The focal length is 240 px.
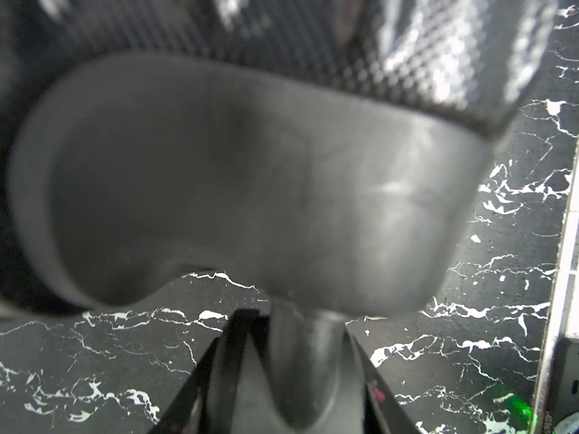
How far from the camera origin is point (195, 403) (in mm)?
59

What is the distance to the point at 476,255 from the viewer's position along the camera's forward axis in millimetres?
259

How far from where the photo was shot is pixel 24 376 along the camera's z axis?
27.8 centimetres

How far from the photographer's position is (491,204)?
0.834 ft

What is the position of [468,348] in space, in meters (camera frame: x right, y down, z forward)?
(0.194, 0.134, 0.270)

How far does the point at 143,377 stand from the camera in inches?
10.88

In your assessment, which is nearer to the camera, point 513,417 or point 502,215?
point 502,215

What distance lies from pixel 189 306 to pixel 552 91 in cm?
42.8

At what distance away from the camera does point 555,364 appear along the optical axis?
27.1 cm

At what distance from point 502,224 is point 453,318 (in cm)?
10.6

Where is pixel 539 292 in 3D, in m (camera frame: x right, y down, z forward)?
(0.266, 0.075, 0.264)

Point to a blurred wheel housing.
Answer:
(245, 180)

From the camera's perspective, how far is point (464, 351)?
270 mm

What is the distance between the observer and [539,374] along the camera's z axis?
0.895 ft

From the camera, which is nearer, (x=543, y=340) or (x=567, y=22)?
(x=567, y=22)

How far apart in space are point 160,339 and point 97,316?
0.074 meters

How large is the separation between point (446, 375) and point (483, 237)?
14.7cm
